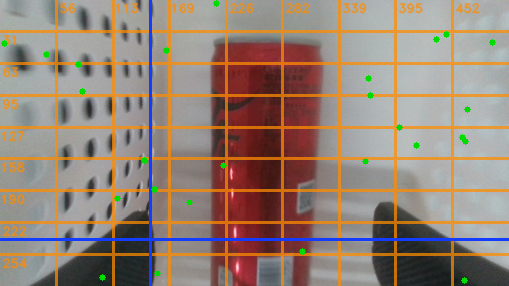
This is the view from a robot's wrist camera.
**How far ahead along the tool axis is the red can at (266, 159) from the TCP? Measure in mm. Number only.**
55

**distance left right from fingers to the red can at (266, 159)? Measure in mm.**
right 2

